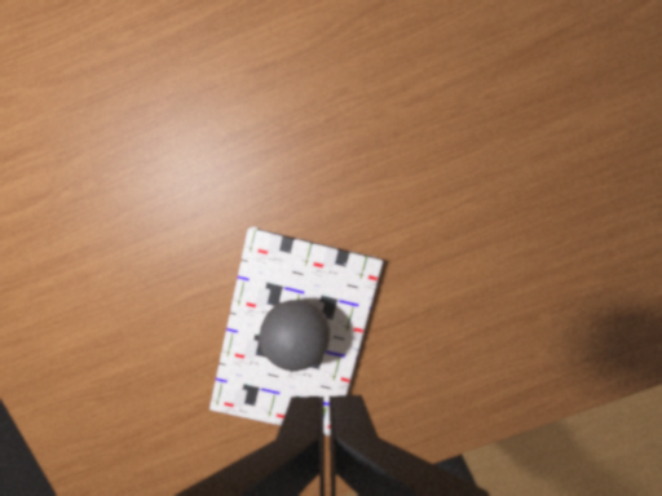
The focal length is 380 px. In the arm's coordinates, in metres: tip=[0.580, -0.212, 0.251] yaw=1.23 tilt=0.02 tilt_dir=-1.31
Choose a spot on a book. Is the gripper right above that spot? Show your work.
Book: at (277, 280)
Going straight down, the gripper lands at: (327, 243)
Error right in the picture: about -0.051 m
Error up in the picture: about -0.034 m
Picture right, in the arm's axes = (cos(yaw), sin(yaw)) = (cos(1.23), sin(1.23)) = (0.334, 0.942)
Picture up, in the arm's axes = (-sin(yaw), cos(yaw)) = (-0.942, 0.334)
Move = error right * picture right + error up * picture up = -0.051 * (0.334, 0.942) + (-0.034) * (-0.942, 0.334) = (0.015, -0.059) m
Target = tip + move = (0.580, -0.212) + (0.015, -0.059) = (0.595, -0.271) m
Distance to move = sqrt(0.015^2 + (-0.059)^2) = 0.061 m
Lined up (within 0.02 m)? 0.061 >= 0.02, so no
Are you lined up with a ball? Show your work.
Ball: at (294, 335)
Going straight down, the gripper lands at: (327, 243)
Error right in the picture: about -0.029 m
Error up in the picture: about -0.065 m
Picture right, in the arm's axes = (cos(yaw), sin(yaw)) = (cos(1.23), sin(1.23)) = (0.334, 0.942)
Picture up, in the arm's axes = (-sin(yaw), cos(yaw)) = (-0.942, 0.334)
Move = error right * picture right + error up * picture up = -0.029 * (0.334, 0.942) + (-0.065) * (-0.942, 0.334) = (0.052, -0.049) m
Target = tip + move = (0.580, -0.212) + (0.052, -0.049) = (0.632, -0.261) m
Distance to move = sqrt(0.052^2 + (-0.049)^2) = 0.071 m
Lined up (within 0.02 m)? 0.071 >= 0.02, so no
